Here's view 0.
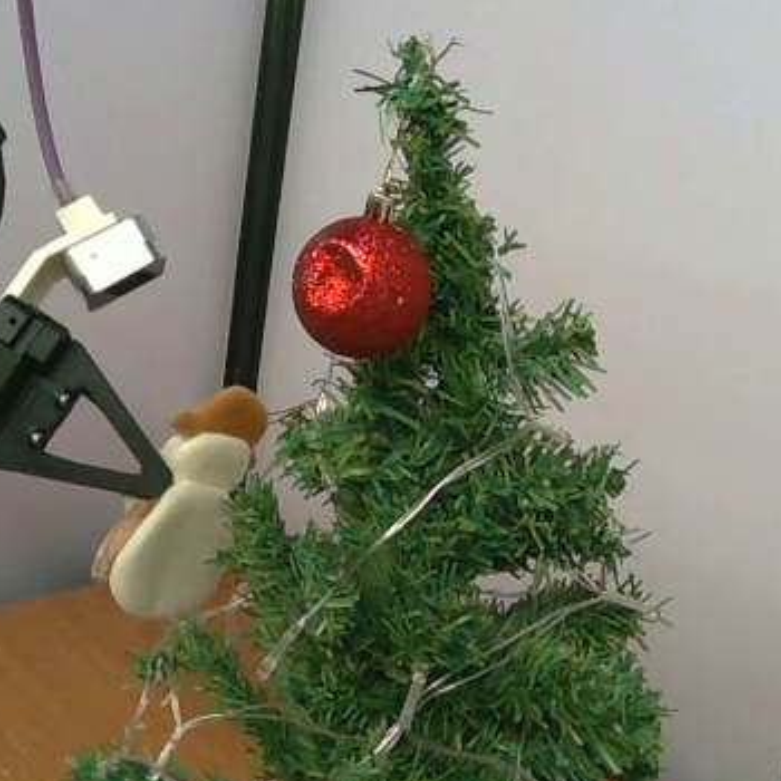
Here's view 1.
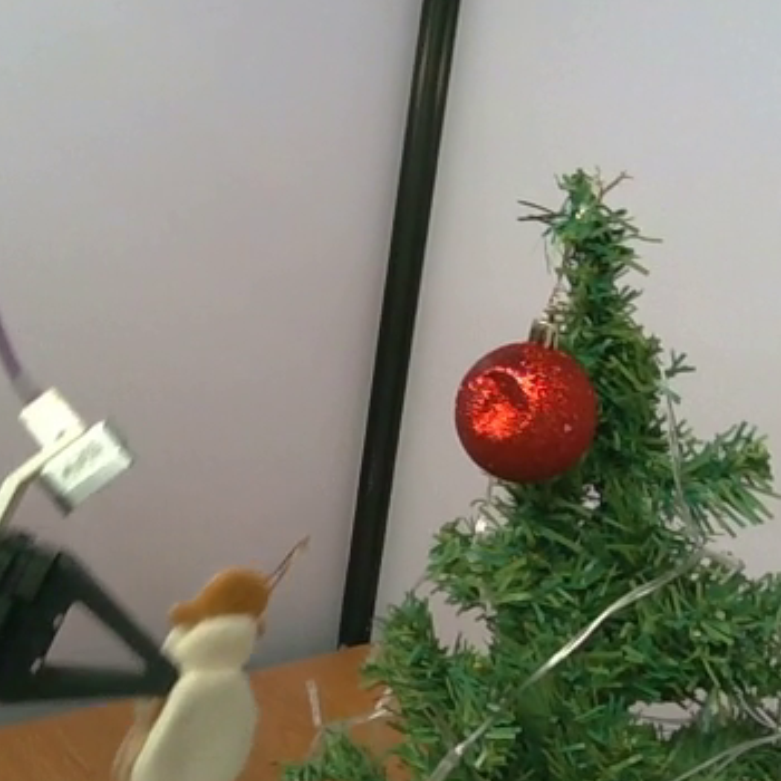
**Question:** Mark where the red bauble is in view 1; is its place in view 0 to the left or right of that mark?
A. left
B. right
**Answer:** A

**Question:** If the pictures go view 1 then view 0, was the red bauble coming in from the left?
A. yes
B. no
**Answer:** B

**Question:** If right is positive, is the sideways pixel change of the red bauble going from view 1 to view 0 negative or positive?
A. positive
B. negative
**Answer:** B

